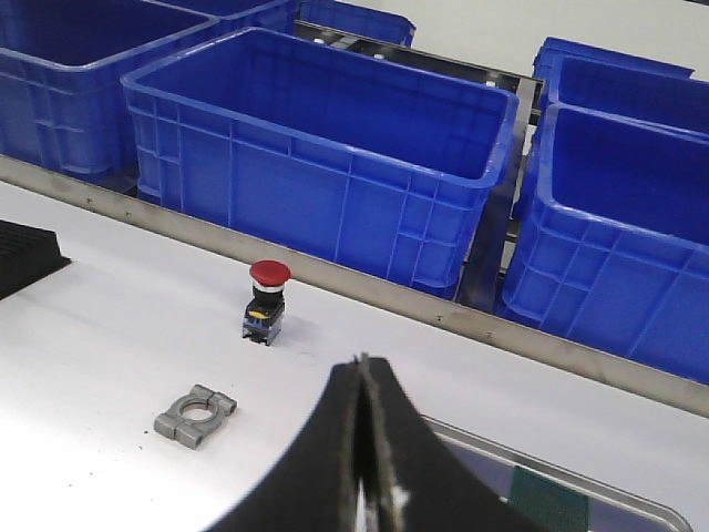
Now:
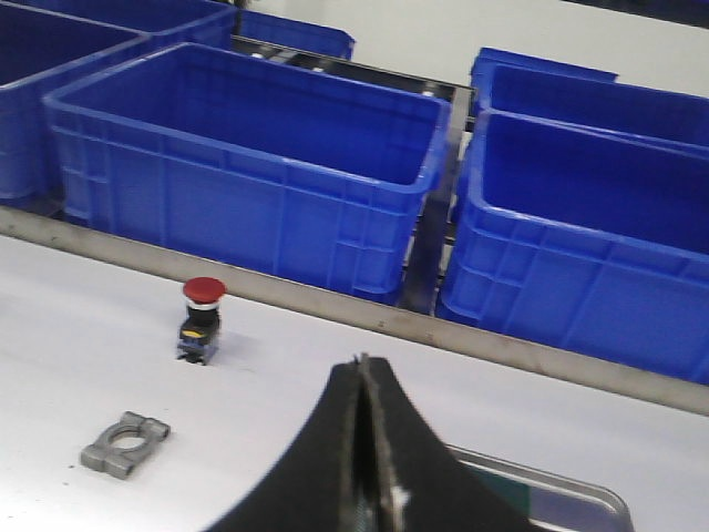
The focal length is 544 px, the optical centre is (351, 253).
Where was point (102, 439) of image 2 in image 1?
[174, 409]
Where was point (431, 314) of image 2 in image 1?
[491, 312]
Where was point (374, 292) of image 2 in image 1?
[434, 285]
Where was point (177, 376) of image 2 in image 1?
[242, 354]
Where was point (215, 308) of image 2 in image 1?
[280, 291]
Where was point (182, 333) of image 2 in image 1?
[247, 313]
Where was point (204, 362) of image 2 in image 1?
[267, 343]
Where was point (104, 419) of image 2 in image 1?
[176, 390]
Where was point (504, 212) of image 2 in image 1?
[575, 212]
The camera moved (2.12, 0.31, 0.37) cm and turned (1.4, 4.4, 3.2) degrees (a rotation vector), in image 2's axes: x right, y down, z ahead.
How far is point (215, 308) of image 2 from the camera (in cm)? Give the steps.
Match in image 1: (280, 291)
Lens distortion: small
With the camera's turn undone = (280, 291) rotated by (-1.4, -4.4, -3.2) degrees = (239, 310)
Disparity in x = 239 − 215 = 24 px
Pixels from centre = 239 − 351 = -112 px
Depth = (focal length × move right − pixels from centre × move ahead) ÷ disparity = (544 × 2.12 − (-112) × 0.37) ÷ 24 = (1153.28 − (-41.44)) ÷ 24 = 1194.72 ÷ 24 = 49.8 cm
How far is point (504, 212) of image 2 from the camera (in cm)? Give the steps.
Match in image 1: (575, 212)
Lens distortion: small
With the camera's turn undone = (575, 212) rotated by (-1.4, -4.4, -3.2) degrees = (525, 215)
Disparity in x = 525 − 504 = 21 px
Pixels from centre = 525 − 351 = 174 px
Depth = (focal length × move right − pixels from centre × move ahead) ÷ disparity = (544 × 2.12 − 174 × 0.37) ÷ 21 = (1153.28 − 64.38) ÷ 21 = 1088.9 ÷ 21 = 51.9 cm
